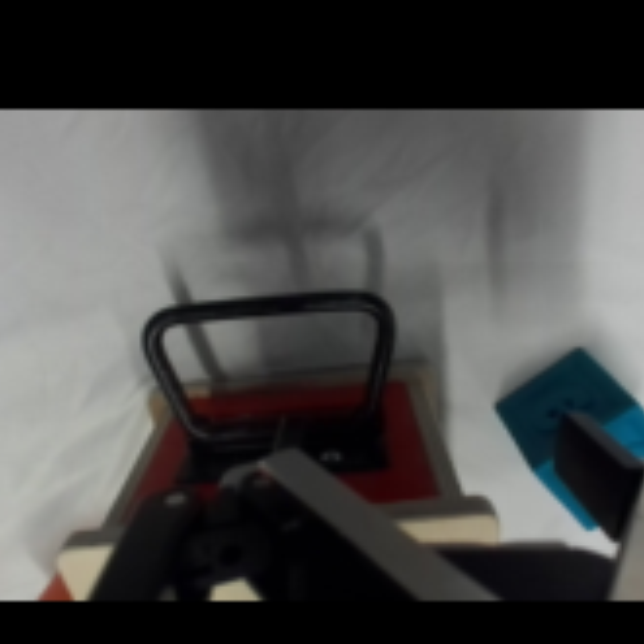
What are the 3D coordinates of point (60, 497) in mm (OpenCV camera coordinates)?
(-154, 104, 276)

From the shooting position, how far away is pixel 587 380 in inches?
8.95

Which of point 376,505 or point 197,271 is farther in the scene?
point 197,271

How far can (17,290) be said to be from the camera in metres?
0.23

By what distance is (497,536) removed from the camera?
14.8cm

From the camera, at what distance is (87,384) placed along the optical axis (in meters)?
0.25

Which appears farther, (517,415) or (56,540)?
(56,540)

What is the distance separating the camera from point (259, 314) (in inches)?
7.35

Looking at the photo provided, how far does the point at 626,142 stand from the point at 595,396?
113mm

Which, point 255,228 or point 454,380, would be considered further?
point 454,380

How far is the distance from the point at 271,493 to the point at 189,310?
0.10 m

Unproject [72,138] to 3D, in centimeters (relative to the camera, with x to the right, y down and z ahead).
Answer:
(-10.3, -7.5, 20.6)

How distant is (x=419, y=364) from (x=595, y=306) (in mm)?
92

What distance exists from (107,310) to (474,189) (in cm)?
18.1

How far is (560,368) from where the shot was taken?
24.2cm

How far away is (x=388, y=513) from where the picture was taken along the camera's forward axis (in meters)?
0.15

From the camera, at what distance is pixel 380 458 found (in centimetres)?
18.4

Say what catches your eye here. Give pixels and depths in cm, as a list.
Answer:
- drawer (411, 446): 19.1 cm
- blue block (579, 384): 22.9 cm
